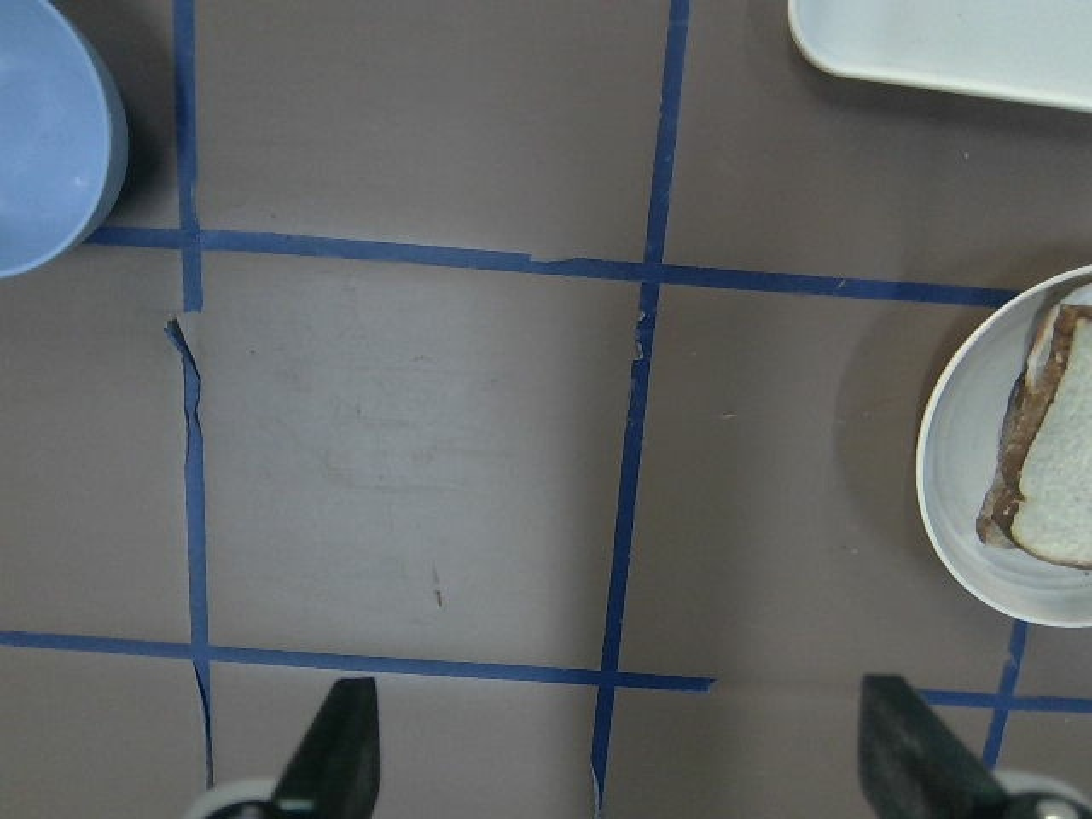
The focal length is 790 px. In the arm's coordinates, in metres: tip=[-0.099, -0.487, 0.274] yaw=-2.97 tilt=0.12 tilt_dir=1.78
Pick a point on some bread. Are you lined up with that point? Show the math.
Bread: pixel (1036, 507)
Spot straight below the gripper: (570, 402)
Gap right in the picture ~ 0.250 m
Gap up in the picture ~ -0.056 m
Picture right, in the arm's axes = (cos(yaw), sin(yaw)) = (cos(-2.97), sin(-2.97)) = (-0.985, -0.171)
Picture up, in the arm's axes = (-sin(yaw), cos(yaw)) = (0.171, -0.985)
Move = gap right * picture right + gap up * picture up = 0.250 * (-0.985, -0.171) + (-0.056) * (0.171, -0.985) = (-0.256, 0.012) m
New position = tip + move = (-0.099, -0.487) + (-0.256, 0.012) = (-0.355, -0.475) m
Distance to move = sqrt((-0.256)**2 + 0.012**2) = 0.256 m
Lined up (within 0.02 m)? 0.256 >= 0.02, so no
